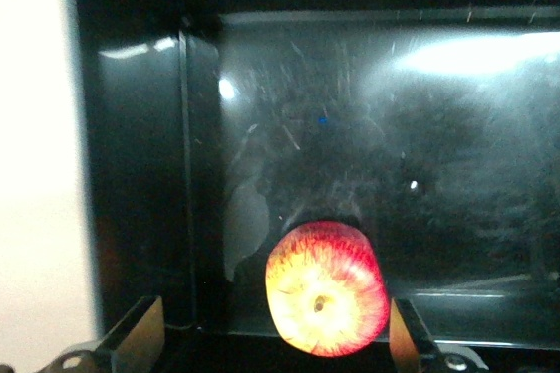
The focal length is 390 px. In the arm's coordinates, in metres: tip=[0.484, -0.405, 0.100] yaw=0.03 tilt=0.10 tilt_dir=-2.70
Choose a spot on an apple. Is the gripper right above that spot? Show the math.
Apple: pixel (327, 289)
Where the gripper would land: (287, 284)
Offset right in the picture ≈ 0.020 m
Offset up in the picture ≈ -0.003 m
Picture right, in the arm's axes = (cos(yaw), sin(yaw)) = (cos(0.03), sin(0.03)) = (1.000, 0.030)
Picture up, in the arm's axes = (-sin(yaw), cos(yaw)) = (-0.030, 1.000)
Move = offset right × picture right + offset up × picture up = 0.020 × (1.000, 0.030) + (-0.003) × (-0.030, 1.000) = (0.020, -0.002) m
New position = tip + move = (0.484, -0.405) + (0.020, -0.002) = (0.504, -0.407) m
Length of the move = √(0.020² + (-0.002)²) = 0.02010 m
Lined up (within 0.02 m)? 0.02010 ≥ 0.02, so no
